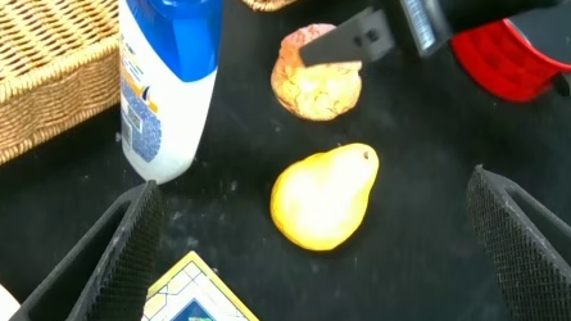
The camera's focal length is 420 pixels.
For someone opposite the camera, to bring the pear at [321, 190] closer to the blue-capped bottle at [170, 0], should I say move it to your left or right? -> right
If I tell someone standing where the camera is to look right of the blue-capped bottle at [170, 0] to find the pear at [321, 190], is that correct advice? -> yes
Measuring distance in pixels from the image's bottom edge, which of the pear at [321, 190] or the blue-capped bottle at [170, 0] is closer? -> the pear
